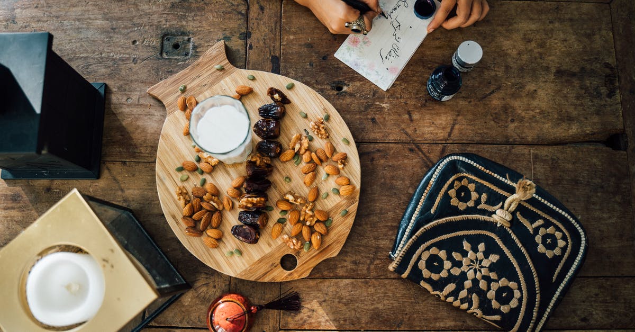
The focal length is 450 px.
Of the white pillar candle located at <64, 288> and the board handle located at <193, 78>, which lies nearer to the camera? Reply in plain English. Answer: Between the white pillar candle located at <64, 288> and the board handle located at <193, 78>, the one that comes first in depth is the white pillar candle.
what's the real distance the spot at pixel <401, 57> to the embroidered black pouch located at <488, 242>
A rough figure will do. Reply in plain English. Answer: The direct distance between the spot at pixel <401, 57> and the embroidered black pouch located at <488, 242> works out to 28 cm.
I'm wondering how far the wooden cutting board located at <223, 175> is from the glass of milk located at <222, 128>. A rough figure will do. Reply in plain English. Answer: The distance of the glass of milk located at <222, 128> from the wooden cutting board located at <223, 175> is about 7 cm.
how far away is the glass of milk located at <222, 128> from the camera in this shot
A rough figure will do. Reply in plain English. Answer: The photo places the glass of milk located at <222, 128> at a depth of 55 cm.
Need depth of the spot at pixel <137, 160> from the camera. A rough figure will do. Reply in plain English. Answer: The spot at pixel <137, 160> has a depth from the camera of 62 cm.
